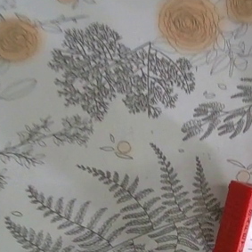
Give me the direct distance from the spot at pixel x=112, y=157 to the floral bench at x=79, y=167. (Unit: millimeters) Digits only. 19
Roughly how far is the spot at pixel x=18, y=227 from the spot at pixel x=231, y=40 in the actual scene in millimeters? Digits only. 170
What's the camera depth reading for the floral bench at x=79, y=167 in millimeters? Digits only. 203
Depth reading at the spot at pixel x=226, y=124 in millimeters? Digits only. 208
Compute the depth of the spot at pixel x=16, y=161 in camera coordinates. (Unit: millimeters) Digits only. 204
distance from the spot at pixel x=173, y=243 to the spot at pixel x=21, y=218 in millimeters? Digits only. 84
depth from camera for the spot at pixel x=231, y=40
(Unit: millimeters) Digits only. 222
What is the depth value of the spot at pixel x=18, y=227 in millimeters? Digits only. 195
